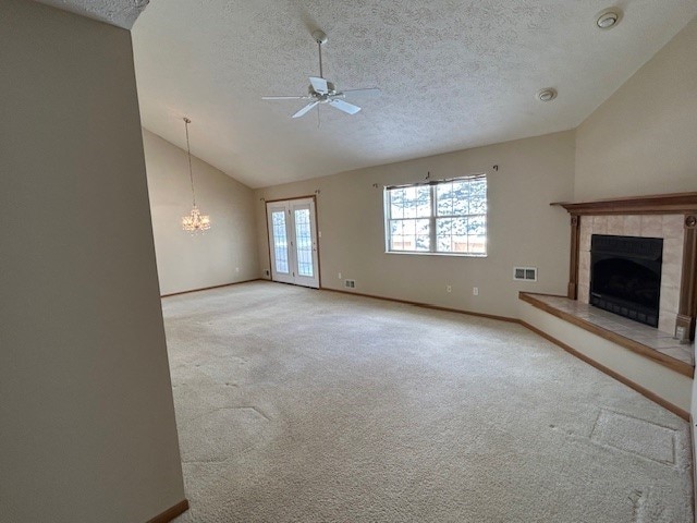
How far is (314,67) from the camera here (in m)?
3.59

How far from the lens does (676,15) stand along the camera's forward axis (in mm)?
2555

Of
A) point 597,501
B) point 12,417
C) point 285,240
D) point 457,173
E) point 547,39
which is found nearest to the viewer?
point 12,417

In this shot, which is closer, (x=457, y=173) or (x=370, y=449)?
(x=370, y=449)

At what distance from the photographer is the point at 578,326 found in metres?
3.43

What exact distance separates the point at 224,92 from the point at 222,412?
13.3 ft

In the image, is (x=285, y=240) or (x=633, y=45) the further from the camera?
(x=285, y=240)

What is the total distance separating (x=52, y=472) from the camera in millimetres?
1349

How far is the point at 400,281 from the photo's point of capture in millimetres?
5902

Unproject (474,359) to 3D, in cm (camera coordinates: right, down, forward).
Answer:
(135, 105, 345)

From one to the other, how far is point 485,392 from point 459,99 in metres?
3.20

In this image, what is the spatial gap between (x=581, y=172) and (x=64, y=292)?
496cm

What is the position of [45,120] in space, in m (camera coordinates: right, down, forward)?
(-1.22, -0.57, 1.29)

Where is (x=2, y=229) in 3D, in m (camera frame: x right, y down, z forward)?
(-1.31, -0.12, 1.21)

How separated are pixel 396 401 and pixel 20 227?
2.57 m

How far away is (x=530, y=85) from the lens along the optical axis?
341cm

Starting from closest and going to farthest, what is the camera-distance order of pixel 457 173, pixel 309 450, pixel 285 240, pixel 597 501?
pixel 597 501
pixel 309 450
pixel 457 173
pixel 285 240

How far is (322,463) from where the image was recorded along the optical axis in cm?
202

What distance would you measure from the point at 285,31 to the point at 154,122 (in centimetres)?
454

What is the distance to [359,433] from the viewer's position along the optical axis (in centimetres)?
231

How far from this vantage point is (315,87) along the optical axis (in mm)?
2713

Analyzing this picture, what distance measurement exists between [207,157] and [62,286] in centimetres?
682

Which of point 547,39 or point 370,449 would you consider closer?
point 370,449
